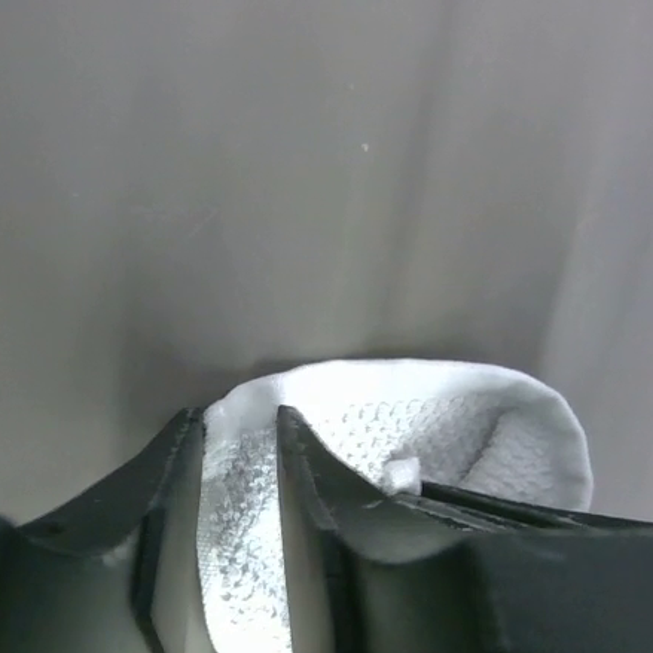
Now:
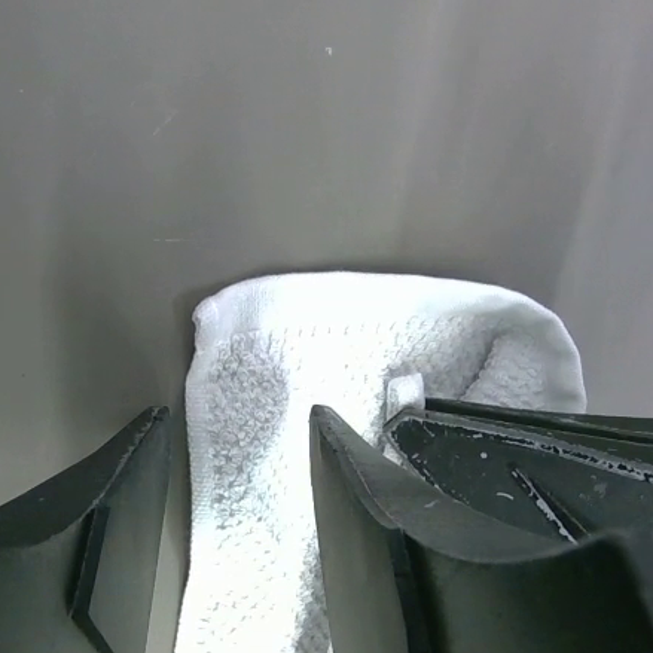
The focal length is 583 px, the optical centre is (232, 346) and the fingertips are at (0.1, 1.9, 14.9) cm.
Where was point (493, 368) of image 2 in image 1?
[496, 446]
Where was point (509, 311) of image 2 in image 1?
[511, 389]
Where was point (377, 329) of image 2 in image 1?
[376, 415]
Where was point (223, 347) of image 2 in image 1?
[233, 446]
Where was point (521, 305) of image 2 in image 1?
[522, 383]
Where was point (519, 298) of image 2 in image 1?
[519, 376]
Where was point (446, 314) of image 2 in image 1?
[447, 395]
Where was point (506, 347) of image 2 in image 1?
[510, 424]
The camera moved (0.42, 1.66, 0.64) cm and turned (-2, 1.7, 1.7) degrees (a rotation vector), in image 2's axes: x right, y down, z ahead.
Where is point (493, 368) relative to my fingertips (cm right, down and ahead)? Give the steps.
Same point in image 1: (496, 446)
Lens distortion: small
With the camera's turn undone = (496, 446) rotated by (2, -1.7, -1.7) degrees = (477, 417)
Disparity in y = 417 - 368 = 49 px
Pixels from centre = 417 - 346 = 71 px
Depth = (focal length * move down - pixels from centre * move ahead) / disparity = (583 * 1.66 - 71 * 0.64) / 49 = (967.78 - 45.44) / 49 = 922.34 / 49 = 18.8 cm
Right of the camera = (x - centre x) * depth / focal length = (493 - 232) * 18.8 / 583 = 8.4 cm
Down from the camera = (y - centre y) * depth / focal length = (368 - 346) * 18.8 / 583 = 0.7 cm
From the fingertips = (right, down, depth) - fingertips = (8.4, 0.7, 18.8) - (0.1, 1.9, 14.9) = (8.3, -1.2, 3.9) cm
Between the fingers? no
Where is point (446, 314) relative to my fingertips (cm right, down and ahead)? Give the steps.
Same point in image 1: (447, 395)
Lens distortion: small
With the camera's turn undone = (447, 395) rotated by (2, -1.7, -1.7) degrees = (428, 368)
Disparity in y = 368 - 314 = 54 px
Pixels from centre = 368 - 346 = 22 px
Depth = (focal length * move down - pixels from centre * move ahead) / disparity = (583 * 1.66 - 22 * 0.64) / 54 = (967.78 - 14.08) / 54 = 953.7 / 54 = 17.7 cm
Right of the camera = (x - centre x) * depth / focal length = (446 - 232) * 17.7 / 583 = 6.5 cm
Down from the camera = (y - centre y) * depth / focal length = (314 - 346) * 17.7 / 583 = -1.0 cm
From the fingertips = (right, down, depth) - fingertips = (6.5, -1.0, 17.7) - (0.1, 1.9, 14.9) = (6.4, -2.9, 2.8) cm
Between the fingers? no
